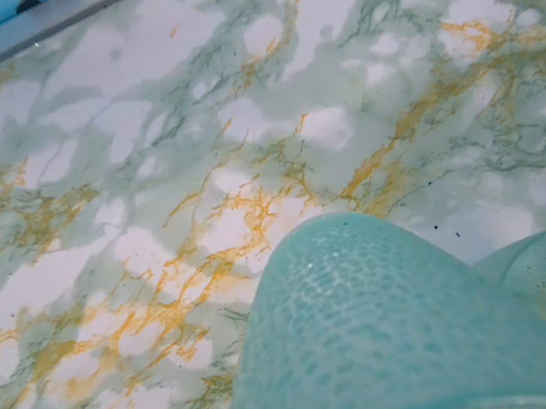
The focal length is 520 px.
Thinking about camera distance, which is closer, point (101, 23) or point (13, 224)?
point (13, 224)

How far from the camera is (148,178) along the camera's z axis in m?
0.340

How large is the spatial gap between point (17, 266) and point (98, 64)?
0.458 ft

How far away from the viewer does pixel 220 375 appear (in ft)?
1.051

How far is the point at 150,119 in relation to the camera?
34.6 centimetres

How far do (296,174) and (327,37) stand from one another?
90 millimetres

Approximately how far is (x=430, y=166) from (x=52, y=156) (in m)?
0.247

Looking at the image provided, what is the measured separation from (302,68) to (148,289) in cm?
16.8

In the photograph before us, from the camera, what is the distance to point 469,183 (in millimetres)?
339

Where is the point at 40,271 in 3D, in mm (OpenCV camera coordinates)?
(-152, 40, 330)

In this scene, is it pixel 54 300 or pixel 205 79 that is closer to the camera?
pixel 54 300

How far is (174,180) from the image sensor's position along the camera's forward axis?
13.37 inches

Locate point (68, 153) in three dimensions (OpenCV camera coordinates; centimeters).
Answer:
(-13.9, -3.4, 34.3)

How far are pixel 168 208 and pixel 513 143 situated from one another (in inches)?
8.60

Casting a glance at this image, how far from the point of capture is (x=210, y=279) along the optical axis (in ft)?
1.082

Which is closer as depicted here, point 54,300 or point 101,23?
point 54,300

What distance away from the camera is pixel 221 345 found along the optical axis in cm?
32.3

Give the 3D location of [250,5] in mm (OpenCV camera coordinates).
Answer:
(-16, -130, 359)

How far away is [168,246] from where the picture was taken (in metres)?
0.333

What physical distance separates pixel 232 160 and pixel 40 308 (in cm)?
15.4

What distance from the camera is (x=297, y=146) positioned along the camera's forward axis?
343 millimetres
